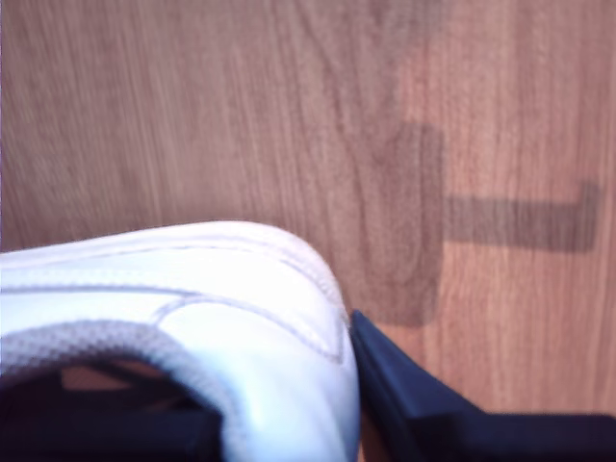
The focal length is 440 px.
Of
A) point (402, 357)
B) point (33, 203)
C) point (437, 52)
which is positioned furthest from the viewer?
point (33, 203)

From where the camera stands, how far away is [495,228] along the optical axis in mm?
140

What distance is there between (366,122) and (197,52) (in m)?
0.059

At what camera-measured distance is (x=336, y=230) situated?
0.490 feet

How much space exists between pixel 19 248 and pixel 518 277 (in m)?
0.186

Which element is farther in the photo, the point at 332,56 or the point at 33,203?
the point at 33,203

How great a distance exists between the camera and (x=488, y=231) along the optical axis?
0.460 feet

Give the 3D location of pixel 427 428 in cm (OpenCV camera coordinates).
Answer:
(1.7, 3.0, 6.7)

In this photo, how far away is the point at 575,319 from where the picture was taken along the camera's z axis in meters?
0.142

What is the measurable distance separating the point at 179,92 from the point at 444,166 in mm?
90

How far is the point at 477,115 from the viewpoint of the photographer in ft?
0.435

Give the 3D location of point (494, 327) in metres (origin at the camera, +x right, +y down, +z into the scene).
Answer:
(0.060, 0.032, 0.147)

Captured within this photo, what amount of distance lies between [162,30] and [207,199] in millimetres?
57

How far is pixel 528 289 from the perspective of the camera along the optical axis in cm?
14.2

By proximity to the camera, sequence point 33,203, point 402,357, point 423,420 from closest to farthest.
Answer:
point 423,420, point 402,357, point 33,203

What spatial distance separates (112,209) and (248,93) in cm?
6.8

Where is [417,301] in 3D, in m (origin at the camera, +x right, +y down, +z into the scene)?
(0.035, 0.024, 0.150)

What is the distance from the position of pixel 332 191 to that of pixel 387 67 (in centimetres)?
4.2

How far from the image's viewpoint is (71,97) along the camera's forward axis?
0.155 metres

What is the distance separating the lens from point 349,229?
148mm

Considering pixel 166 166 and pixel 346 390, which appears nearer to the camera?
pixel 346 390

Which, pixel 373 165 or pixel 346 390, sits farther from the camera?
pixel 373 165

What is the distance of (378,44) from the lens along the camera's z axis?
133mm
